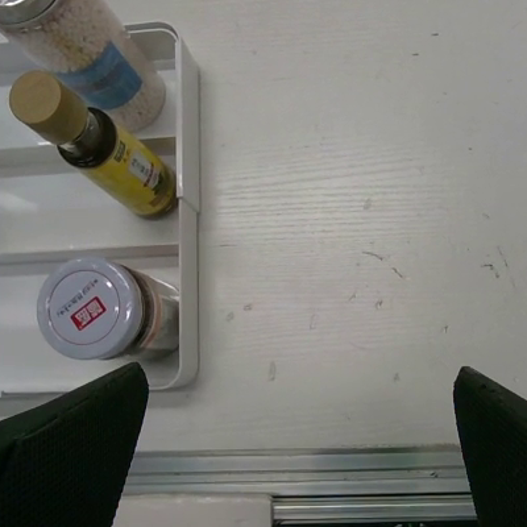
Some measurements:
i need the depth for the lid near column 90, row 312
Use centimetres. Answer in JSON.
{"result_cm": 30}
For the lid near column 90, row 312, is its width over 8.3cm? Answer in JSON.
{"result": false}
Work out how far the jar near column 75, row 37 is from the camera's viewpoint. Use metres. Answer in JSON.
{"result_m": 0.30}
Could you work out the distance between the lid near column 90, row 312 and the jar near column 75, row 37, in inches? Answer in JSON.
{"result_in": 6}
